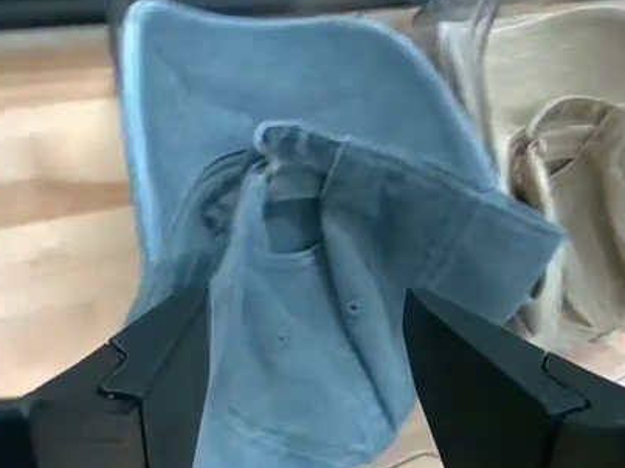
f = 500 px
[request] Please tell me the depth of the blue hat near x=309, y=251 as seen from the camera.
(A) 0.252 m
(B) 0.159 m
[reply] A
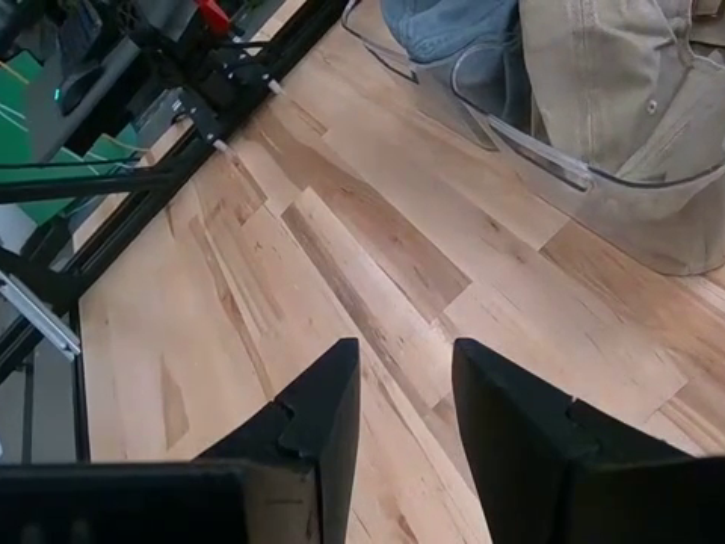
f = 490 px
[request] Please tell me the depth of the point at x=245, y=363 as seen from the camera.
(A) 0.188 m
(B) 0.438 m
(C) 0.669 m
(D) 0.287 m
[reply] B
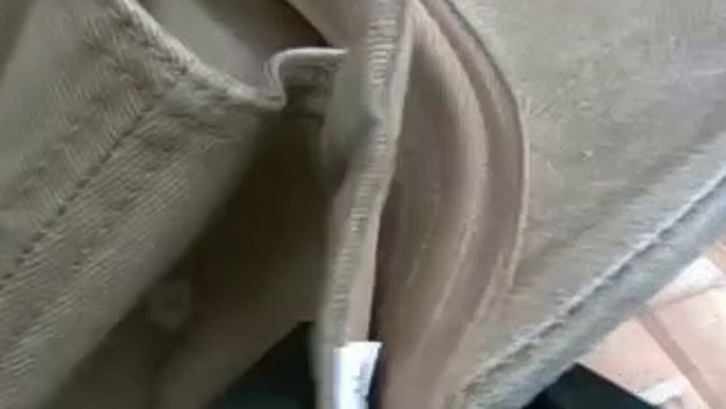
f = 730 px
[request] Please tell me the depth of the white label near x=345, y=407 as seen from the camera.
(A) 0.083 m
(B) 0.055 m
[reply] A
